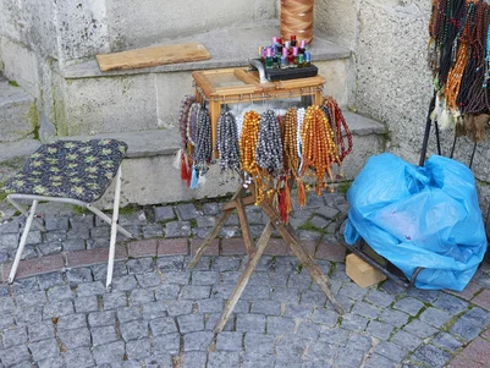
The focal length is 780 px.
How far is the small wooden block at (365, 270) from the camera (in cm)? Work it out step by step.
Endpoints: (346, 256), (383, 281)
Actual span ≈ 22.6 cm
Apparent span = √((383 - 346)² + (281 - 256)²) = 45 px
Distance from the camera = focal length · actual span / apparent span = 780 · 22.6 / 45 = 391.7 cm
